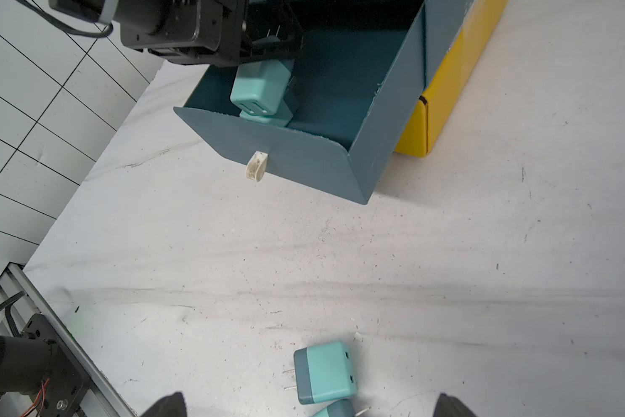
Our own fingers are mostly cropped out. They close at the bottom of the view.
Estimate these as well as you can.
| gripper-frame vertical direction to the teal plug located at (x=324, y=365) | down |
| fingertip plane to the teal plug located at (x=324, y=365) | 0.107 metres |
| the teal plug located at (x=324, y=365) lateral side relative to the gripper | right |
